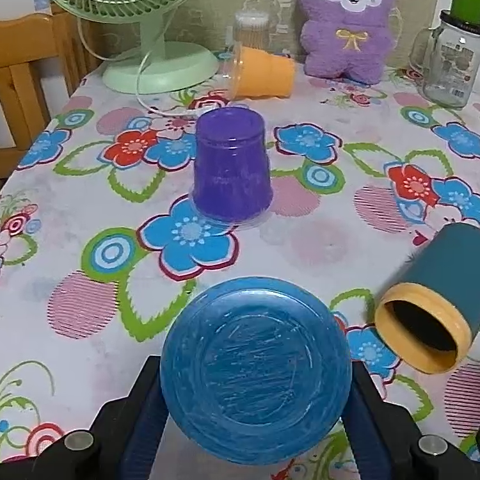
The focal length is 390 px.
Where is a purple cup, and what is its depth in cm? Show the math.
Location: (232, 162)
Edges: (232, 107), (232, 223)
Apparent span = 223 − 107 = 116 px
Actual span ≈ 9.3 cm
Distance = focal length × actual span / apparent span = 390 × 9.3 / 116 = 31.3 cm
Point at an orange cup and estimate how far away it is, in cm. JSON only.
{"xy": [260, 73], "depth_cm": 43.7}
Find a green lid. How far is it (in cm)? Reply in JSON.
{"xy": [470, 4], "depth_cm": 38.9}
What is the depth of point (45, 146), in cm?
40.7
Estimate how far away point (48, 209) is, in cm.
33.6
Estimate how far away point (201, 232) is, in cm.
32.2
